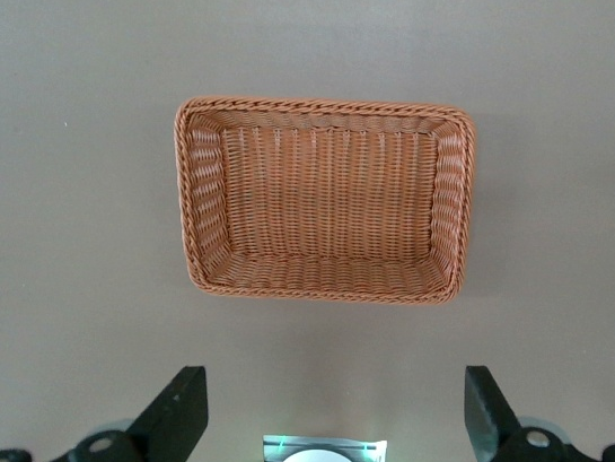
Q1. Follow the gripper's pointing line: does it get within 5 cm of the brown basket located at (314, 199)? Write 1 for yes and 0 for no.
A1. 0

Q2. Robot, how far forward along the approach axis is the brown basket from your fingertips? A rough figure will do.
A2. 40 cm

